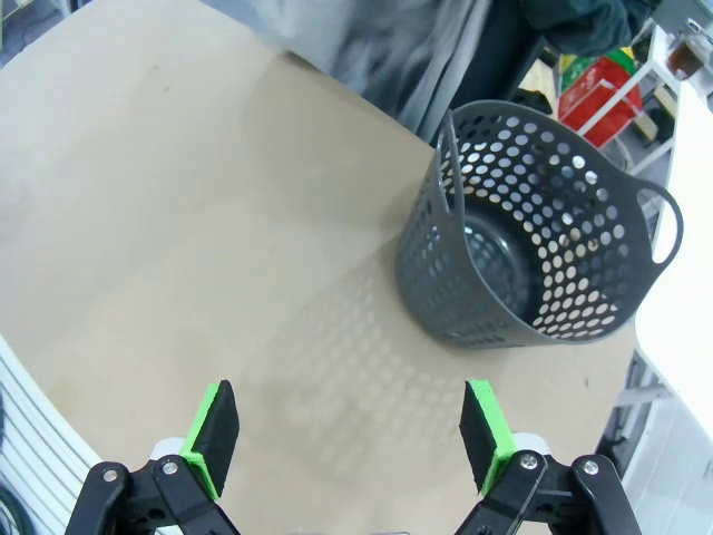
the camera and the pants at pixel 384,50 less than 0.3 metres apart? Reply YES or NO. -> NO
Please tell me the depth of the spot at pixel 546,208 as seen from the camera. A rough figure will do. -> 0.45 metres
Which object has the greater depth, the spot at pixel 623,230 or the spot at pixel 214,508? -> The spot at pixel 623,230
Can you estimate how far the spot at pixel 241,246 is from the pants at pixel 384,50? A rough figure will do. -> 0.33 metres
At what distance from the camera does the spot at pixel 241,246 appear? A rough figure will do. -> 0.46 metres
